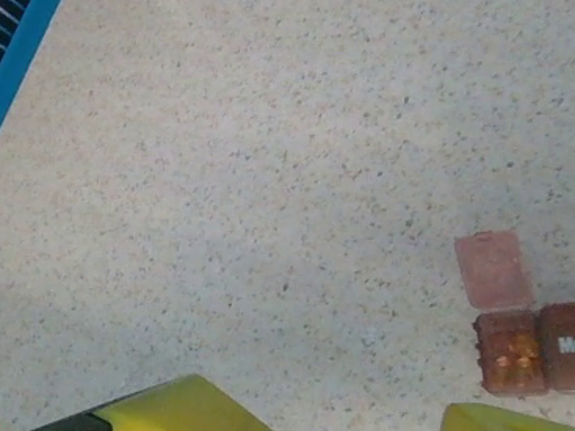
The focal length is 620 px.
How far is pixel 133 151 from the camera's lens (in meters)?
0.505

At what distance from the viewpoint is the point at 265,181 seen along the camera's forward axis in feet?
1.415

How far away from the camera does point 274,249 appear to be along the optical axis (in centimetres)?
40.6

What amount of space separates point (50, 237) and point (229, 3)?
0.831ft

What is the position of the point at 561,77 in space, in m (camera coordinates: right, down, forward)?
(0.152, -0.077, 0.363)

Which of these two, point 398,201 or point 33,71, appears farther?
point 33,71

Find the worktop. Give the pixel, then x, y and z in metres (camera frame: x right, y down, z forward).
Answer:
[332,60], at (0.031, -0.110, 0.443)

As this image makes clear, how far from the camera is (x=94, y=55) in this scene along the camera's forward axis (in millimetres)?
582

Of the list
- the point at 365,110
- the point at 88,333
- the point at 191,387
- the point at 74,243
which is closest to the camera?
the point at 191,387

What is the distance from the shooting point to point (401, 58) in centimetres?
41.6

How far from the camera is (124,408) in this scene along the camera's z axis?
119 millimetres

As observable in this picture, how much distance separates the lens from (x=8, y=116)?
61.6 cm

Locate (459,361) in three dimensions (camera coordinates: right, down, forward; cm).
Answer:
(8.8, 7.5, 33.1)

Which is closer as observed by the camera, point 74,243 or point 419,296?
point 419,296

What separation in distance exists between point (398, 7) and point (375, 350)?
23.6cm

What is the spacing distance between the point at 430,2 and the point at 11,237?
0.402 metres

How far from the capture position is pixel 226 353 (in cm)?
39.4

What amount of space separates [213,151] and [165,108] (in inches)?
2.96
